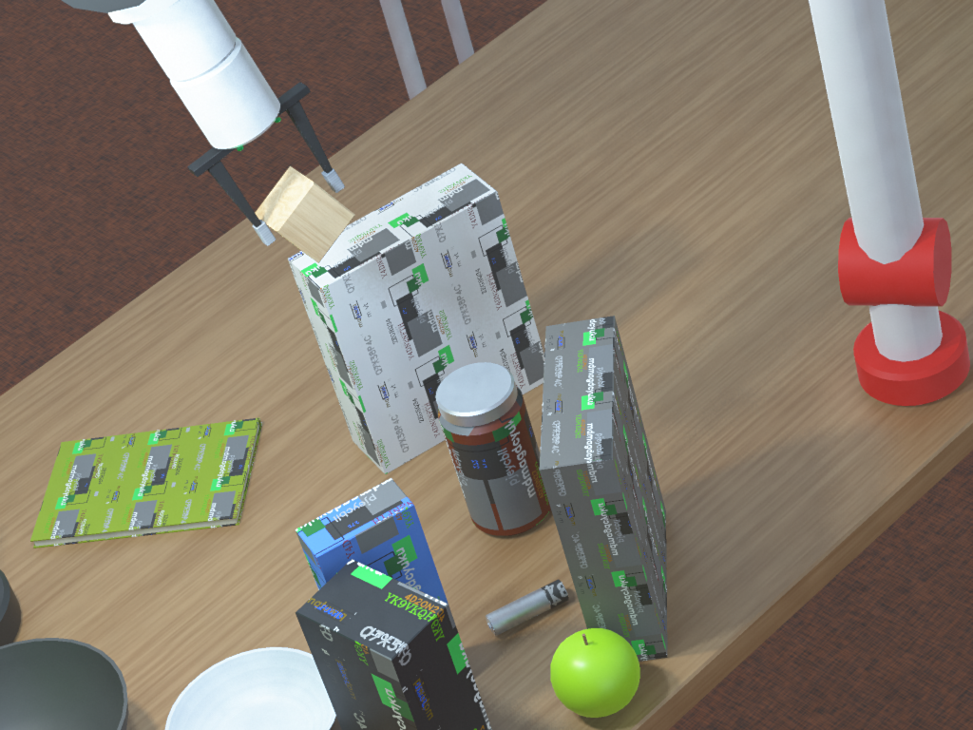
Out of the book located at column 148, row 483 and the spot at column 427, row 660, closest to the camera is the spot at column 427, row 660.
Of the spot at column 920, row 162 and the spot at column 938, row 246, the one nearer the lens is the spot at column 938, row 246.
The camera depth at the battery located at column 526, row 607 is 2.02 meters.
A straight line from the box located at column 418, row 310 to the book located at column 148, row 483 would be 0.30 meters long.
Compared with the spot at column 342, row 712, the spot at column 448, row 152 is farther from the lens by 0.66 meters.
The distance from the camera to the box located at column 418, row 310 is 2.14 meters.
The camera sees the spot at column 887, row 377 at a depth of 2.10 meters.
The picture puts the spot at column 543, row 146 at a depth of 2.53 meters.
